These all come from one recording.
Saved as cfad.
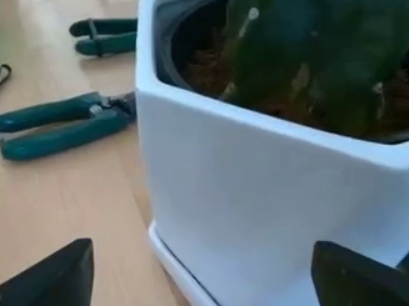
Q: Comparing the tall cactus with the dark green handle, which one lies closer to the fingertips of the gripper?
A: the tall cactus
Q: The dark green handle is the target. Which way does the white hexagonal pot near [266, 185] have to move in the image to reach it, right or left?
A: left
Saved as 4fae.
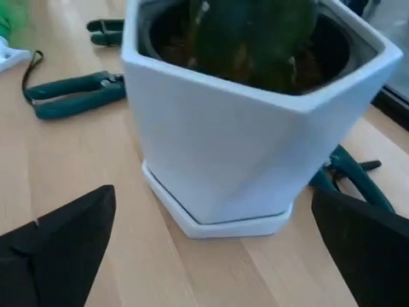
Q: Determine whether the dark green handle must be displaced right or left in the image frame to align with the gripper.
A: right
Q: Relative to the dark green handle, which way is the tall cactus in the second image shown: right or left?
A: right
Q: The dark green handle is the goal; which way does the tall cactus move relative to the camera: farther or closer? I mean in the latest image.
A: farther
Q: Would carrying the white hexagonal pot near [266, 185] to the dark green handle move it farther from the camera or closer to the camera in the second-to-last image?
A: farther
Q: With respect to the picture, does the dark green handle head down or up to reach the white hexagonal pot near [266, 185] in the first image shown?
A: down
